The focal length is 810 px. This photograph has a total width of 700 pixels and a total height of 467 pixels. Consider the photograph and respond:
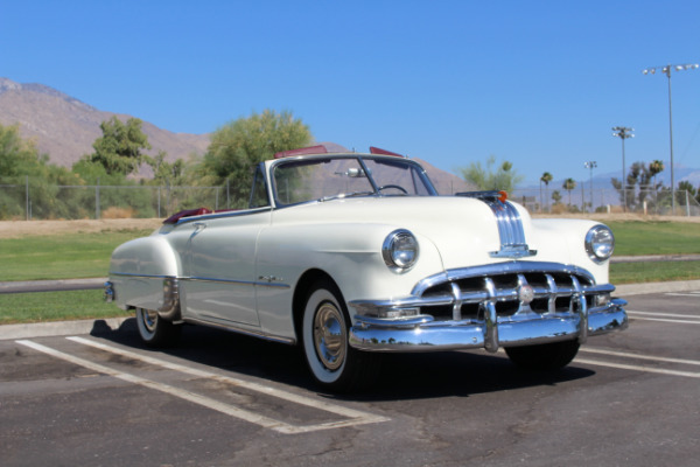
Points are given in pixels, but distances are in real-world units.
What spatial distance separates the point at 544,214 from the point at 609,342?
41.6m

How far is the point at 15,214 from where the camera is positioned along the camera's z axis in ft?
126

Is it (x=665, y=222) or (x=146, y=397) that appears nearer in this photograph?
(x=146, y=397)

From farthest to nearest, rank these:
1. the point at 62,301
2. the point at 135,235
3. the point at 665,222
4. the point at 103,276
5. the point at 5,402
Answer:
1. the point at 665,222
2. the point at 135,235
3. the point at 103,276
4. the point at 62,301
5. the point at 5,402

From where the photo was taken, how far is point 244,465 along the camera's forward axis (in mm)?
3914

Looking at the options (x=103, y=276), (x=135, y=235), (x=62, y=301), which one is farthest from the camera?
(x=135, y=235)

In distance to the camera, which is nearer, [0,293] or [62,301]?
[62,301]

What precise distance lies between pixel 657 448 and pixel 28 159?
52.4 meters

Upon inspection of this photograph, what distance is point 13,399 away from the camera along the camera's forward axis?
559 centimetres

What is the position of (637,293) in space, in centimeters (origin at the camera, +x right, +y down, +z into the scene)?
(439, 92, 1238)

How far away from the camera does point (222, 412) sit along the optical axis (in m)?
5.05

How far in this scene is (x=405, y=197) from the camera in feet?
20.4

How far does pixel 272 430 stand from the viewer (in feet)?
14.9

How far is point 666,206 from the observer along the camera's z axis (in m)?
55.1

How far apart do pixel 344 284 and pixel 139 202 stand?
38.1 metres

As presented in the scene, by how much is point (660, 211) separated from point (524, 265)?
5285 cm

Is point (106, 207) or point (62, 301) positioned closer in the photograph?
point (62, 301)

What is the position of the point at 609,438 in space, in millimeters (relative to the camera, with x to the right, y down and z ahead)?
(1348, 1063, 4215)

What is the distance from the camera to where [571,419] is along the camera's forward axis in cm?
464

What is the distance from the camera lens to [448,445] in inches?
164

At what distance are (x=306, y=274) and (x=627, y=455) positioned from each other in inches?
101

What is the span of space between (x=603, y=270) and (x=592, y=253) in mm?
162

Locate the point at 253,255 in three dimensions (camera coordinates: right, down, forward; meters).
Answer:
(-0.75, 0.17, 6.29)
